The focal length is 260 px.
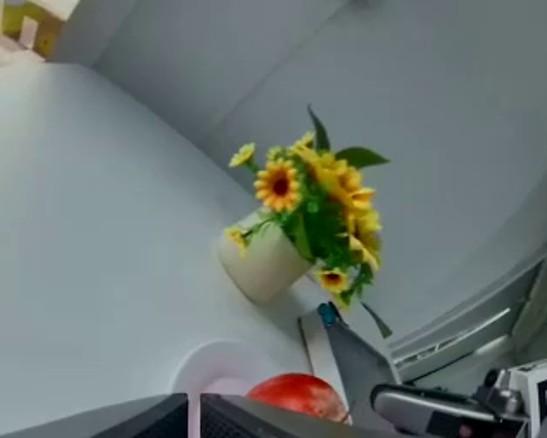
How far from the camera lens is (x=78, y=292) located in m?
0.121

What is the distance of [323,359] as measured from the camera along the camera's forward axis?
1.007 feet

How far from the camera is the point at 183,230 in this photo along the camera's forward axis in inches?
10.54

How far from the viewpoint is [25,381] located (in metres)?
0.065

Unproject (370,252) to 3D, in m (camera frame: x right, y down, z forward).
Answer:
(0.101, 0.033, 0.279)

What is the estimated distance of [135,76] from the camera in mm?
471

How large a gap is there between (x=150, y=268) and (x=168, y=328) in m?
0.053

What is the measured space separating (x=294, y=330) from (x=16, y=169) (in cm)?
35.3

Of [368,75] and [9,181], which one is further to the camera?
[368,75]

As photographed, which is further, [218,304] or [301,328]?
[301,328]

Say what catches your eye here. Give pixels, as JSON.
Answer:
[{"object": "apple", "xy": [301, 392]}]

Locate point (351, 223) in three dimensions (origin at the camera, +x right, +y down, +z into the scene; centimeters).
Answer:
(6.9, 0.3, 24.1)

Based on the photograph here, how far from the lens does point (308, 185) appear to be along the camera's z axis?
243 mm

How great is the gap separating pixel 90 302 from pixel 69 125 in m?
0.211

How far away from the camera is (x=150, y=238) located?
0.698 ft

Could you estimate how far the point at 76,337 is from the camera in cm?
10.2

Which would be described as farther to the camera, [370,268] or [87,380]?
[370,268]

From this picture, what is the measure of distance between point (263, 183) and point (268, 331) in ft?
0.556
